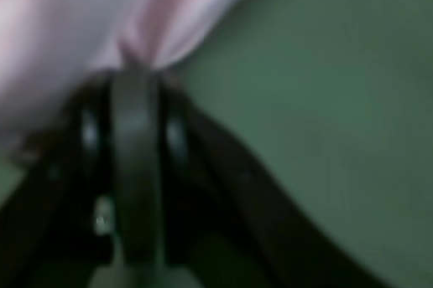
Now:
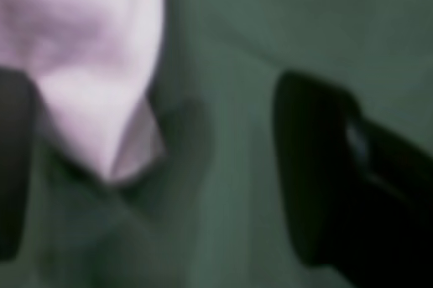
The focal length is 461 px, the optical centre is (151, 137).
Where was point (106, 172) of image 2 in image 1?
moved
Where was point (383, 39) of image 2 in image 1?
out of view
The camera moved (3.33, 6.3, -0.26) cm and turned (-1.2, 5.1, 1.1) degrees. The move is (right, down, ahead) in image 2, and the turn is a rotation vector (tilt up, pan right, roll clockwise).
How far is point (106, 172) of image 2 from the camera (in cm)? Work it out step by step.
In image 1: it moved, so can't triangulate
Estimated depth ≈ 12.6 cm
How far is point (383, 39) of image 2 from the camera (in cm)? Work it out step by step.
In image 1: out of view, so can't triangulate
Estimated depth ≈ 13.8 cm
